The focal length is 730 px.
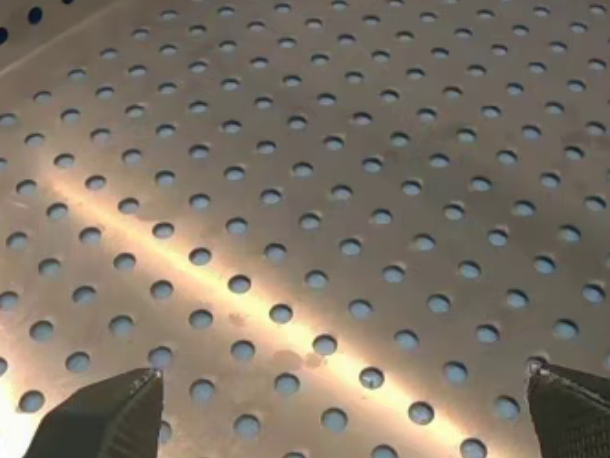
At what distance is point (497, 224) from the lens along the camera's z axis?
0.24 metres

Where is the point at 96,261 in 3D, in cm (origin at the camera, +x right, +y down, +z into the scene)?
(-6.4, 1.0, 21.7)

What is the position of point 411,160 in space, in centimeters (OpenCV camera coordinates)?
(3.6, -2.3, 25.4)

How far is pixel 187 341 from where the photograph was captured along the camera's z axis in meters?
0.20

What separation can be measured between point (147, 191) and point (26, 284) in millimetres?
50

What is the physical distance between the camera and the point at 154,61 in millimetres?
278

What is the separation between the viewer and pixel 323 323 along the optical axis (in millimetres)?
208

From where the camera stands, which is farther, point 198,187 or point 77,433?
point 198,187

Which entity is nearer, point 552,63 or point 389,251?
point 389,251

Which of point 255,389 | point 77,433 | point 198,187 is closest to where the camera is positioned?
point 77,433

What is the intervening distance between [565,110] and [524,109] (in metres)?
0.01

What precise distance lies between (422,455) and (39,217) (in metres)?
0.14

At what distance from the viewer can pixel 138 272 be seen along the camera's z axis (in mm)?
216

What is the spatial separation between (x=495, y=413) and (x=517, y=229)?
67 millimetres

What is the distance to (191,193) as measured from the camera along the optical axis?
0.776ft

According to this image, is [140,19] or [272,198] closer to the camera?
[272,198]

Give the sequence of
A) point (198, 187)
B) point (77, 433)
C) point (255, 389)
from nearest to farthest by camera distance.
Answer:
point (77, 433) → point (255, 389) → point (198, 187)

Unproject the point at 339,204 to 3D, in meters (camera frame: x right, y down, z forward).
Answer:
(0.011, -0.008, 0.238)

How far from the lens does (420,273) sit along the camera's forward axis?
0.727 feet

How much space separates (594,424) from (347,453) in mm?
107

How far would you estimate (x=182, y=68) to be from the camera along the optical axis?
10.85 inches

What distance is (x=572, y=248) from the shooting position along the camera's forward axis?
0.23 m

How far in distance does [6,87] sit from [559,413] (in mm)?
236
